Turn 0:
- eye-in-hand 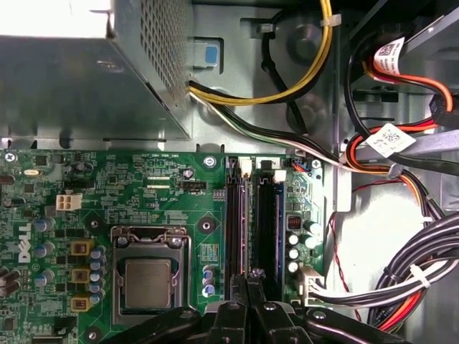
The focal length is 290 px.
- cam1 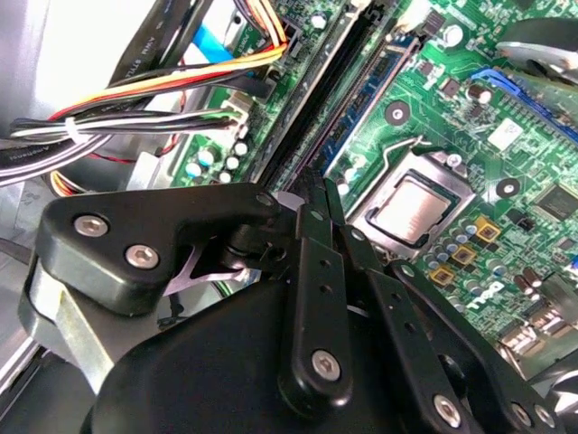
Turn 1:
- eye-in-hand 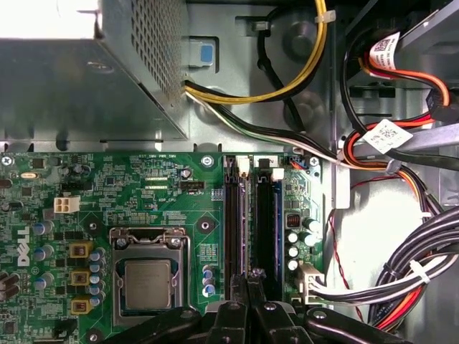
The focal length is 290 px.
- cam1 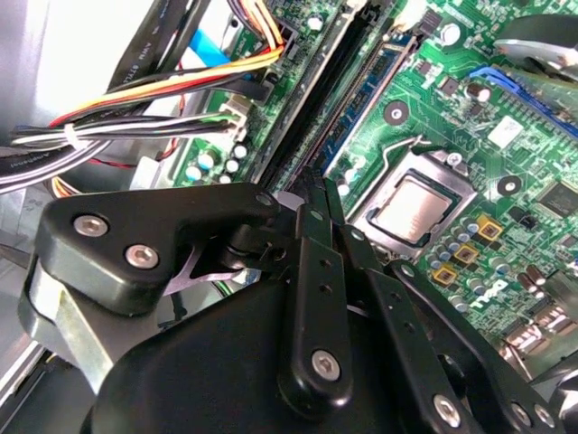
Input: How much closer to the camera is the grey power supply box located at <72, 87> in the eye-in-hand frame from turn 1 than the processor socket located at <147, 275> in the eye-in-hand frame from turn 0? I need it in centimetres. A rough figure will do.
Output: 11 cm
